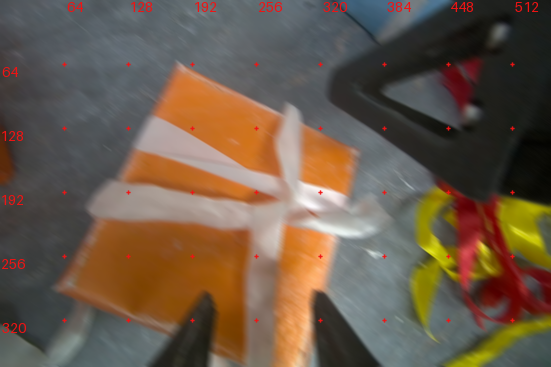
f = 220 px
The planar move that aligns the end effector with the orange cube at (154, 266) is 5.4 cm left and 0.0 cm up.
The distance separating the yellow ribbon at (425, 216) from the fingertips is 20.3 cm.
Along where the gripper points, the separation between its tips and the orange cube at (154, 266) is 1.7 cm.
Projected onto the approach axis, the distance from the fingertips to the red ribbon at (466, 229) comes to 11.1 cm.
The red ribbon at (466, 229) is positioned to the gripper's right.
